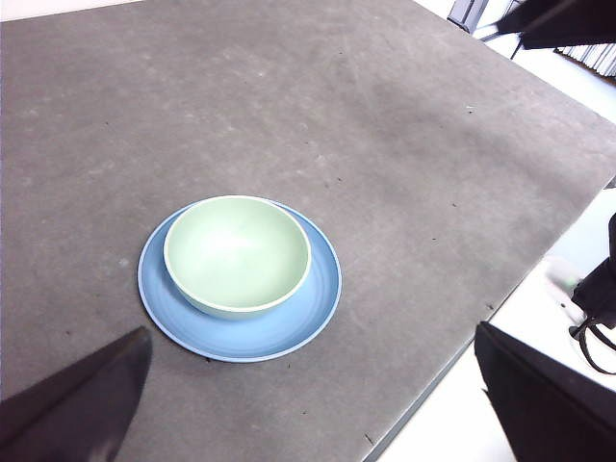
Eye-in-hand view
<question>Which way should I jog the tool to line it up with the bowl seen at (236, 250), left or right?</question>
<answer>Left.</answer>
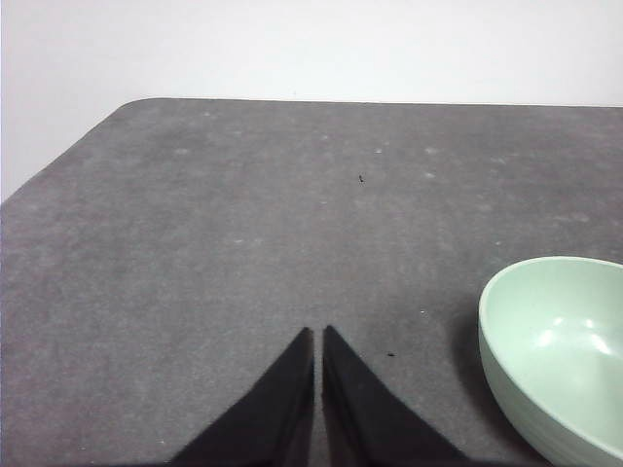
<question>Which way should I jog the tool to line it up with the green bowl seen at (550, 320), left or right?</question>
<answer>Right.</answer>
